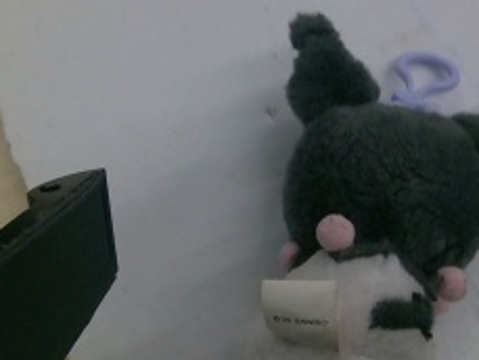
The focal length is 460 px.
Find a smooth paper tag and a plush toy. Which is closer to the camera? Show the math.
Smooth paper tag: at (298, 300), depth ≈ 10.6 cm
Plush toy: at (400, 178), depth ≈ 12.7 cm
Depths: 10.6 < 12.7
Answer: smooth paper tag
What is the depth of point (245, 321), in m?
0.160
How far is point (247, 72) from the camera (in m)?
0.198
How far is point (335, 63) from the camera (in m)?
0.158
